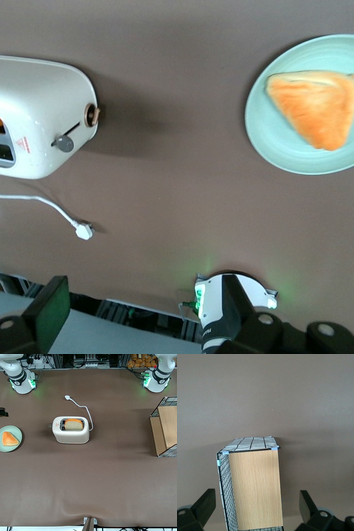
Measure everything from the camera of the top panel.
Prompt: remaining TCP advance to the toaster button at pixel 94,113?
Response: around 12.6 in

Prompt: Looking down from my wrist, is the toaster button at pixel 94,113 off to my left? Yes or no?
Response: yes

